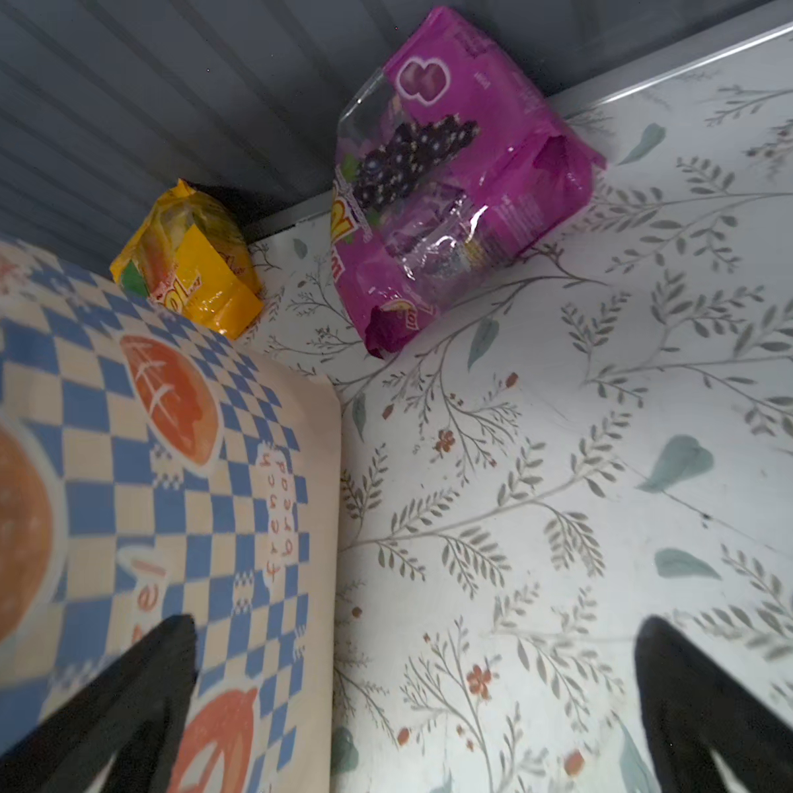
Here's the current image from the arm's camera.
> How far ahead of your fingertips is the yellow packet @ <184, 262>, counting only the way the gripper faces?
345 mm
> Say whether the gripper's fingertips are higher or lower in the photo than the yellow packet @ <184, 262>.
lower
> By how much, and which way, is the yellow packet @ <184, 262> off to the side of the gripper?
left: 202 mm
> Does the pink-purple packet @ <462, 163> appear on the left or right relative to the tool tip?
right
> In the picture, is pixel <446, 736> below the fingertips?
yes
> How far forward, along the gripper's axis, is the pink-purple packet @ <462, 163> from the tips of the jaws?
195 mm
